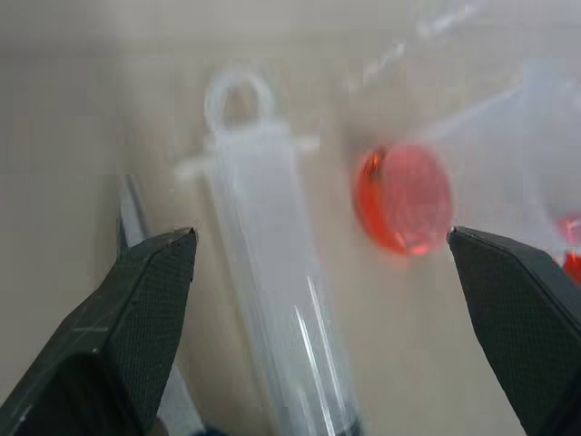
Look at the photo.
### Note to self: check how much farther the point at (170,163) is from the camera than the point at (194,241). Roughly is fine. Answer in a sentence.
Relative to the point at (194,241), the point at (170,163) is further back by 3 cm.

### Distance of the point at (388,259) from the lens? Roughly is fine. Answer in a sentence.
The estimated depth of the point at (388,259) from the camera is 19 cm.

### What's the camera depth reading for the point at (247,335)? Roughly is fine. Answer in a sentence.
Measured from the camera, the point at (247,335) is 14 cm away.

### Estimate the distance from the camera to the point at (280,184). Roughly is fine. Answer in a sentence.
In this image, the depth of the point at (280,184) is roughly 15 cm.

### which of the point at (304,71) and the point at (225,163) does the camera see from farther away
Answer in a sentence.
Of the point at (304,71) and the point at (225,163), the camera is farther from the point at (304,71).

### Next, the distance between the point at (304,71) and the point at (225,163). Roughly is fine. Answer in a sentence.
The direct distance between the point at (304,71) and the point at (225,163) works out to 6 cm.

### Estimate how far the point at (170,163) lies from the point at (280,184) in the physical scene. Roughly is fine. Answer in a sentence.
The actual distance between the point at (280,184) and the point at (170,163) is close to 5 cm.

